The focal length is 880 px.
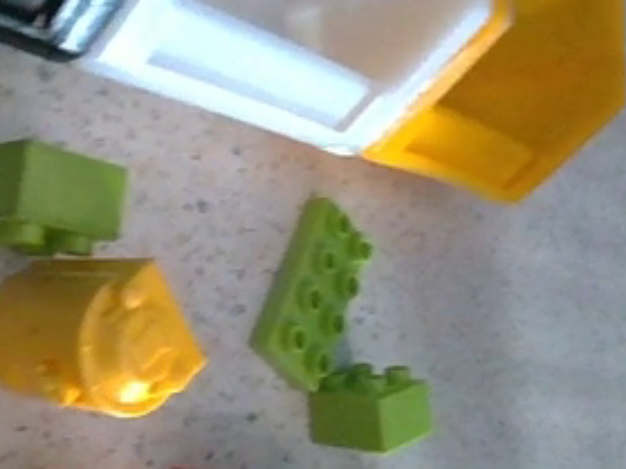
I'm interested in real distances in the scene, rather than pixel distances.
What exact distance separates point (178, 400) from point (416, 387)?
0.306 ft

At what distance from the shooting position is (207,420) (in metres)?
0.286

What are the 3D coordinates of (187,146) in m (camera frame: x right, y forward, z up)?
(-0.041, 0.283, 0.029)

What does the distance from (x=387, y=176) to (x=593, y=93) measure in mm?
92

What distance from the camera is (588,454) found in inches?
20.73

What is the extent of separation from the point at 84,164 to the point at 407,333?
0.206 m

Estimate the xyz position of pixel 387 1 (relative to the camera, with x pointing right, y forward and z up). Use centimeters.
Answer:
(2.4, 29.5, 7.9)

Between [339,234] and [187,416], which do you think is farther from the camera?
[339,234]

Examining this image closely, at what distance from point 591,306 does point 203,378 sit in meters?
0.325

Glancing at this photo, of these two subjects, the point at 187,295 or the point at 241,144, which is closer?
the point at 187,295

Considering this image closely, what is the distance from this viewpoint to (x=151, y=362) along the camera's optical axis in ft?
0.670

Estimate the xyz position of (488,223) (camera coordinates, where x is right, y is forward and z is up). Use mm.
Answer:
(84, 446, 6)

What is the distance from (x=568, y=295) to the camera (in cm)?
51.9

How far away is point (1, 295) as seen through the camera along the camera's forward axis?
0.220 meters

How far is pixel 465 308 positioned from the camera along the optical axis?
42.3 centimetres

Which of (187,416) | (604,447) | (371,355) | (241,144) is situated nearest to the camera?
(187,416)

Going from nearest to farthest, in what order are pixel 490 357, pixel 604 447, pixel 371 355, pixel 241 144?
pixel 241 144 < pixel 371 355 < pixel 490 357 < pixel 604 447

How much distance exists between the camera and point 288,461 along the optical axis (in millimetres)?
318

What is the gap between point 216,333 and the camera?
0.954 feet

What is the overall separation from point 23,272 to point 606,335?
42.0 cm

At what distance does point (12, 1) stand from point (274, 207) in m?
0.145

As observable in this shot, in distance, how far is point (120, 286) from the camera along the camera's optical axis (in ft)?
0.656

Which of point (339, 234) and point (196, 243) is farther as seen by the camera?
point (339, 234)
